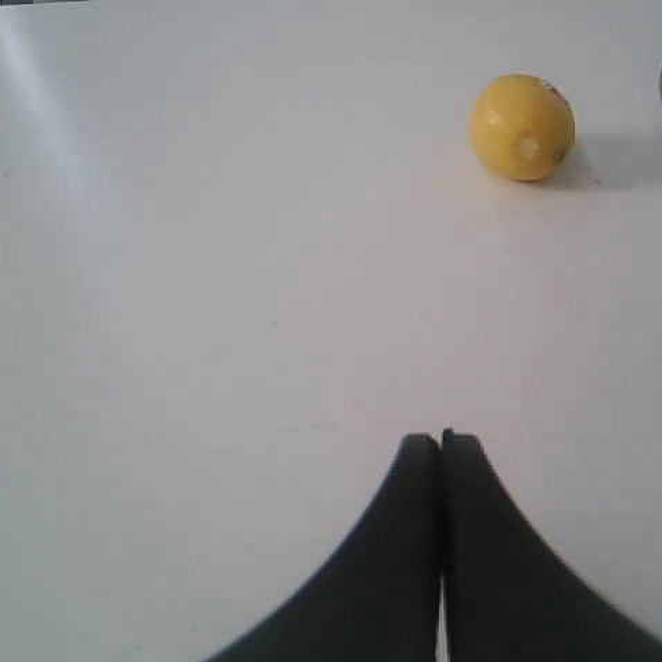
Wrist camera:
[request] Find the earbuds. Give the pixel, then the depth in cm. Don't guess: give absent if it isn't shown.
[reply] absent
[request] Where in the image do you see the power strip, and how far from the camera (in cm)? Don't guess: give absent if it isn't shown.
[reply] absent
